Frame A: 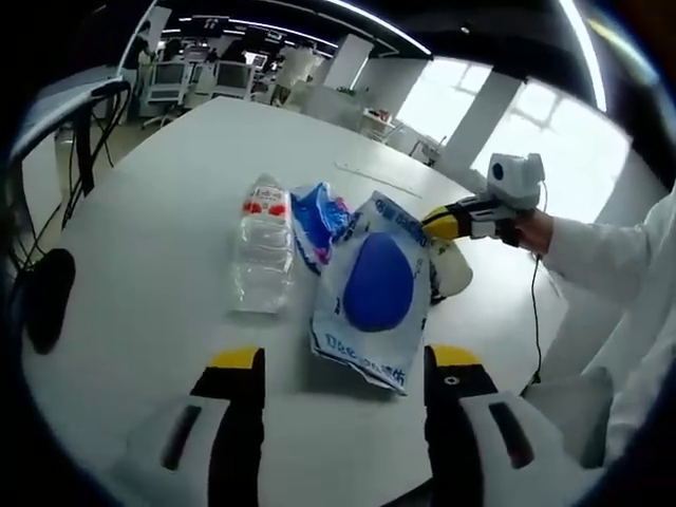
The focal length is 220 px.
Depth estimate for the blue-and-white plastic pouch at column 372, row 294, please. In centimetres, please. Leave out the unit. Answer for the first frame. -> 20.3
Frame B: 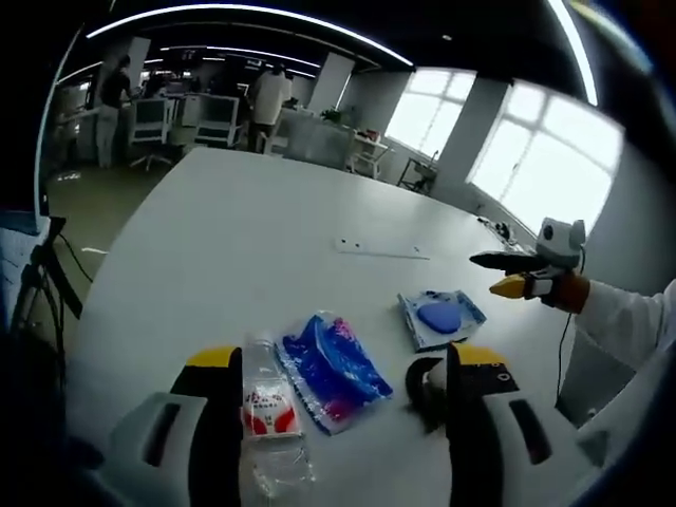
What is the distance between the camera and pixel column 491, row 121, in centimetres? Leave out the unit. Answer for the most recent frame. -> 207.8
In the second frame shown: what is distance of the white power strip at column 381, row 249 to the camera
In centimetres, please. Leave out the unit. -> 53.0
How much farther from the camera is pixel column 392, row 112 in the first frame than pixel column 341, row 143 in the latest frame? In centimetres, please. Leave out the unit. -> 269.6
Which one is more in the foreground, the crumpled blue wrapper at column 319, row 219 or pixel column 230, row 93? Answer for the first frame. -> crumpled blue wrapper at column 319, row 219
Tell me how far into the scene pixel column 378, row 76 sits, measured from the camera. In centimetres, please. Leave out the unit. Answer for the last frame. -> 442.2
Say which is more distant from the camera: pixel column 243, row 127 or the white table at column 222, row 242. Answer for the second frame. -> pixel column 243, row 127
